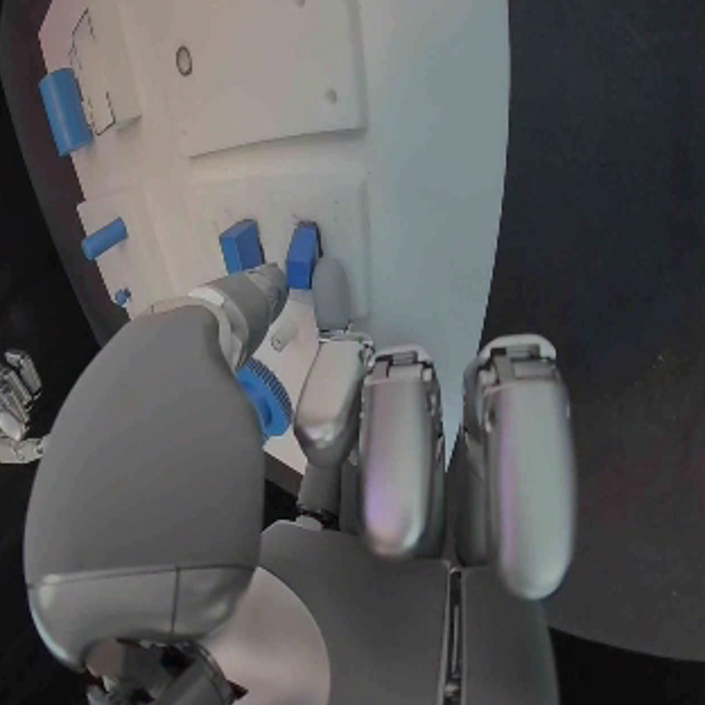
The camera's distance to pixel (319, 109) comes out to 10.1 centimetres.
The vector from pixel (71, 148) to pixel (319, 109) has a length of 22.7 centimetres.
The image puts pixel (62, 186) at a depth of 26.0 centimetres.
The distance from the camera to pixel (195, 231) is 16.8 centimetres.
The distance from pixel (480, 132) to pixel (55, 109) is 29.3 centimetres.
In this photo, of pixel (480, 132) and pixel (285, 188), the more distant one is pixel (285, 188).
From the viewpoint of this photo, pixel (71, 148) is 15.7 centimetres away.
